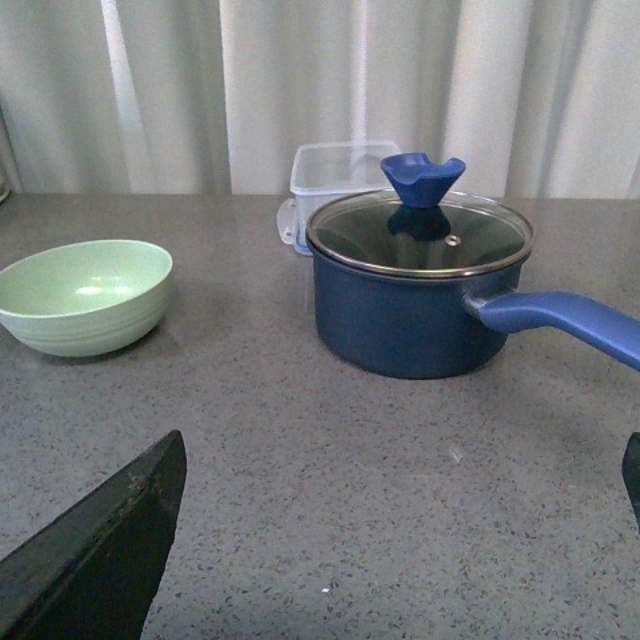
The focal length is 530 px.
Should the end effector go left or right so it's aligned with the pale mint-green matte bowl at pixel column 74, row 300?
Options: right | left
left
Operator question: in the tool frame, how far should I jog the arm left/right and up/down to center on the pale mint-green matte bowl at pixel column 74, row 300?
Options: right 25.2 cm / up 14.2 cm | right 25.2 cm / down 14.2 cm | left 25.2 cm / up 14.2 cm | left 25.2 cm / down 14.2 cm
left 25.2 cm / down 14.2 cm
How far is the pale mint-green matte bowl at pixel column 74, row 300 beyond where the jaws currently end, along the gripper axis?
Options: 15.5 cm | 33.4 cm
33.4 cm
